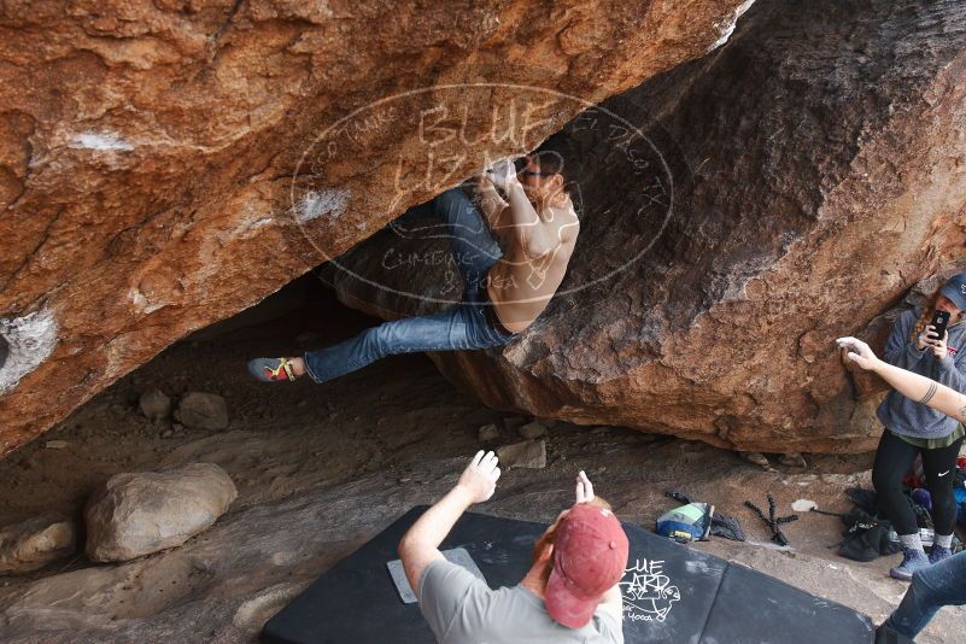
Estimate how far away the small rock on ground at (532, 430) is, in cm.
483.2
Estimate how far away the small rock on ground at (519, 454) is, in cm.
460.9
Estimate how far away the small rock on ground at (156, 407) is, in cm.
501.6
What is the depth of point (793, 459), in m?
4.363
